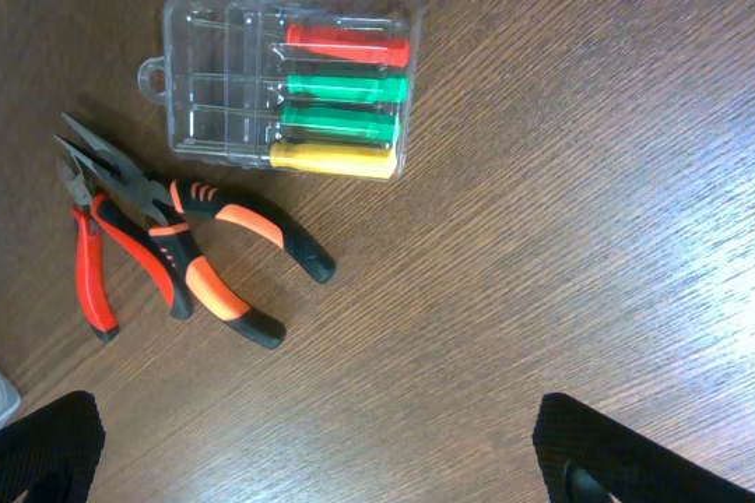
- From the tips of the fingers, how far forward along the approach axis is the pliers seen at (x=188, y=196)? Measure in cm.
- Roughly 14.3 cm.
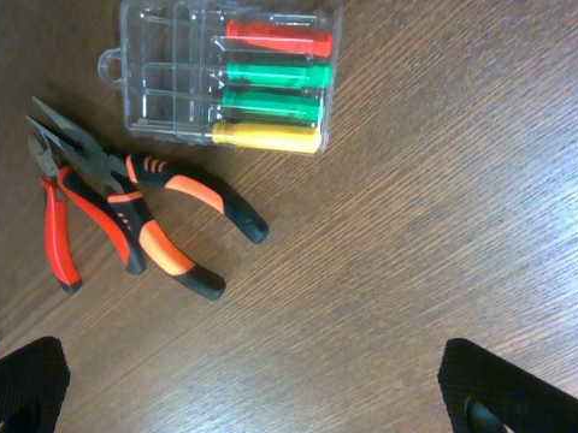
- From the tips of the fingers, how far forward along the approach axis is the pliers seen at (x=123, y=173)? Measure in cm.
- Roughly 14.7 cm.
